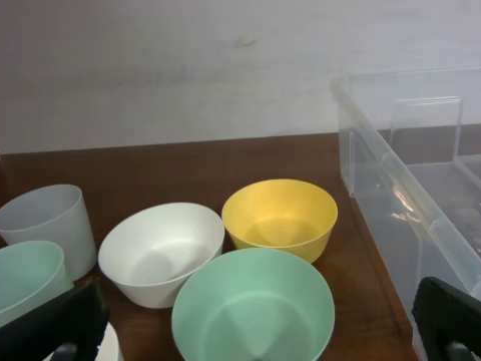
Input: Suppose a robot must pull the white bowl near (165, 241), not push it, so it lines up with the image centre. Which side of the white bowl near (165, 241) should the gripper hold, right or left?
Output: right
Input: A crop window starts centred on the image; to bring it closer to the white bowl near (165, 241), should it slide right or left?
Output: left
